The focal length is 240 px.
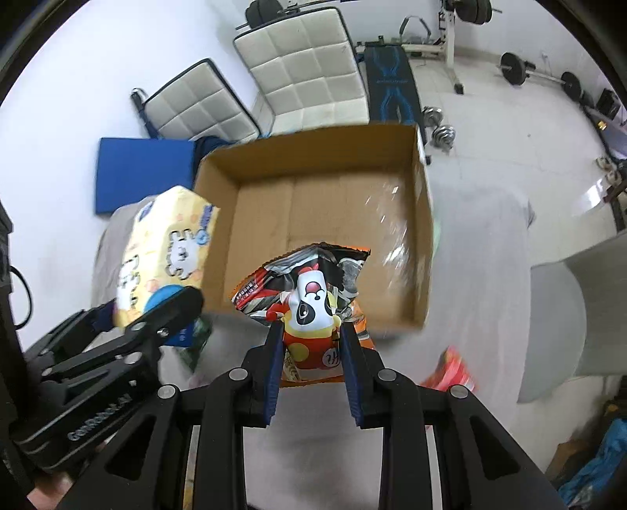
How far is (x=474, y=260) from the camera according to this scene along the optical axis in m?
0.262

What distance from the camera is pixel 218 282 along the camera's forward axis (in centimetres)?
36.4

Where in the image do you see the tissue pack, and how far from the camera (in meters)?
[165, 251], 0.135 meters

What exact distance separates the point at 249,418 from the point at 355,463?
307 millimetres

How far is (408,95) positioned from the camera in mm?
986

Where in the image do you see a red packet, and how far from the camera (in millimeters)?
(450, 373), 244 millimeters

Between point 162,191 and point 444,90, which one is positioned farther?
point 444,90

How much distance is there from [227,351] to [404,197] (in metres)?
0.345

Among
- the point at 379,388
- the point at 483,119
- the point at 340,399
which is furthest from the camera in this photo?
the point at 483,119

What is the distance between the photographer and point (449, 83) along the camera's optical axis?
1097mm

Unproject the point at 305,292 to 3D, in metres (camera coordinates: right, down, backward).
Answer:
(-0.003, 0.013, -0.116)

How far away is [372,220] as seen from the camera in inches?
12.21

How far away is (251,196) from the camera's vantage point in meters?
0.385

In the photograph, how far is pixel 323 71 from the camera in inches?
25.78

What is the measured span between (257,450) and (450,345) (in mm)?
326

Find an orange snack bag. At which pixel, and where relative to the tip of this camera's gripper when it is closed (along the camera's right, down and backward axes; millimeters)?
[310, 286], offset (-2, -26, 13)

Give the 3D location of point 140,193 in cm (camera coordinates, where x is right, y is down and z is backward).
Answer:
(-63.0, -26.4, -69.3)

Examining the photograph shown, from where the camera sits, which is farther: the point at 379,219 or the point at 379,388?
the point at 379,219

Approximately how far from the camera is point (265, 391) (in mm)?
70

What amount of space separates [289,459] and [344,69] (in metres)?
1.061
